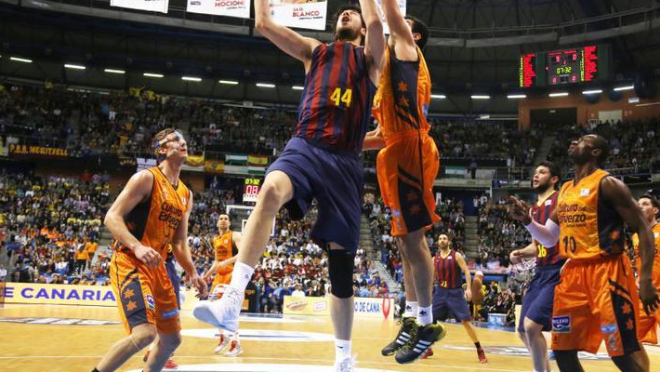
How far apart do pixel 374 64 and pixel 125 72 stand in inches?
1556

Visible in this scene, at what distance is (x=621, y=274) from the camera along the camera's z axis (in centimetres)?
500

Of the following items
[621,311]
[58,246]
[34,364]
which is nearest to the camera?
[621,311]

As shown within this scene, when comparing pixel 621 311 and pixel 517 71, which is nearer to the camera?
pixel 621 311

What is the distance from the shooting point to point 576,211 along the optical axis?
5.32 metres

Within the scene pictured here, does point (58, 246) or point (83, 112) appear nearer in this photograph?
point (58, 246)

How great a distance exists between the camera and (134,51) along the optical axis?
40178mm

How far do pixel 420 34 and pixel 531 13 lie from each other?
33673mm

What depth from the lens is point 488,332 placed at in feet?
62.5

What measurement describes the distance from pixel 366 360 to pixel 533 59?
87.6 ft

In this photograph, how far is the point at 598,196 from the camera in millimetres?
5188

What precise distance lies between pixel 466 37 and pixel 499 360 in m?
28.1

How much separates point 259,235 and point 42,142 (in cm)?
3449

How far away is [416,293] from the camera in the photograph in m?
4.80

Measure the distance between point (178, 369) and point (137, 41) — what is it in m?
35.4

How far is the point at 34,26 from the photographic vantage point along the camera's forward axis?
38215 millimetres

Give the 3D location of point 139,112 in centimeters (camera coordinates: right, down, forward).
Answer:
(-1166, -448, 3916)

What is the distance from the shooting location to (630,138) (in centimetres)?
3552

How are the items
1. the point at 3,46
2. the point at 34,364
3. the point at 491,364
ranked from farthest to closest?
1. the point at 3,46
2. the point at 491,364
3. the point at 34,364

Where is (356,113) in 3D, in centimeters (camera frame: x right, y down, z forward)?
(17, -47, 408)

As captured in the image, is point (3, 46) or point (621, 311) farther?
point (3, 46)

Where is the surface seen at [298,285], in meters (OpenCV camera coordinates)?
(-1.21, 3.90, 24.63)

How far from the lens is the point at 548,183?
25.0ft
